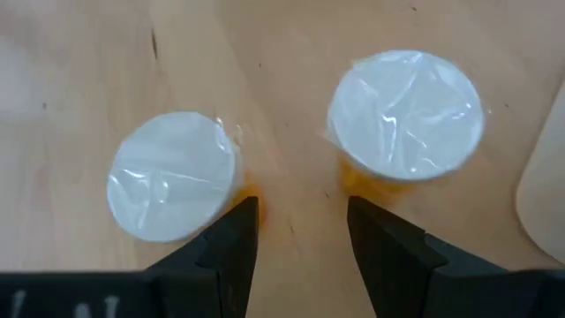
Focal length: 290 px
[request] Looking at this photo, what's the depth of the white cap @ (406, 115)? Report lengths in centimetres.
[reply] 8.6 cm.
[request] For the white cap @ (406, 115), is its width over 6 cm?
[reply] No.
